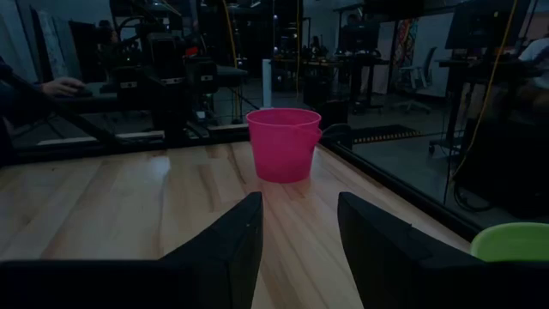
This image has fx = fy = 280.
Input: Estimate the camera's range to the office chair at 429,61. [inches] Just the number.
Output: 180.1
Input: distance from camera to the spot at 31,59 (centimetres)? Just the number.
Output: 389.2
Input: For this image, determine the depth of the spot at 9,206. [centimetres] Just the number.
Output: 44.4
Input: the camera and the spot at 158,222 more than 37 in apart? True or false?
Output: False.
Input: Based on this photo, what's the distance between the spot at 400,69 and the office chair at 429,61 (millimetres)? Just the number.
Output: 490
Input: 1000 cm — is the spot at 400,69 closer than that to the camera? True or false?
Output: True.
